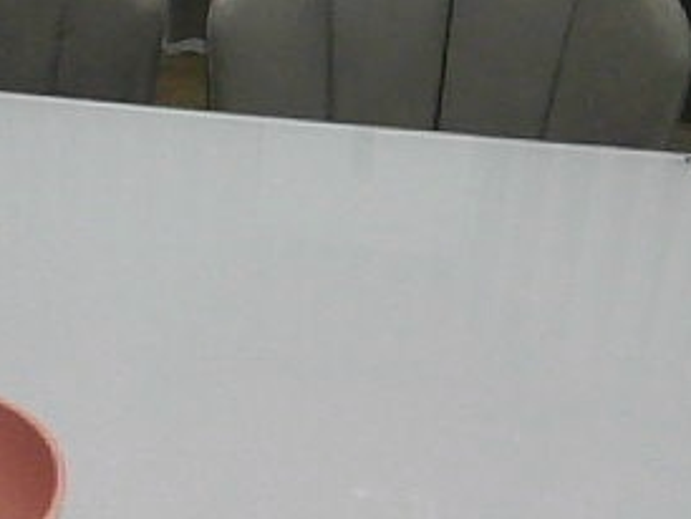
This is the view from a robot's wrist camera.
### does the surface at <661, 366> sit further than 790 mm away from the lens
no

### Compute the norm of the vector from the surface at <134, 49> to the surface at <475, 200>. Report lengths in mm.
About 593 mm apart.

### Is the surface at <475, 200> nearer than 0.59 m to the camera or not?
no

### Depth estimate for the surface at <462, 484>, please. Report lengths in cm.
Roughly 48.0 cm from the viewpoint.

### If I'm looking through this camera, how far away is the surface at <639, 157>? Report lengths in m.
Somewhere near 0.898 m.

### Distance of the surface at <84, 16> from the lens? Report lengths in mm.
Looks like 1309 mm.

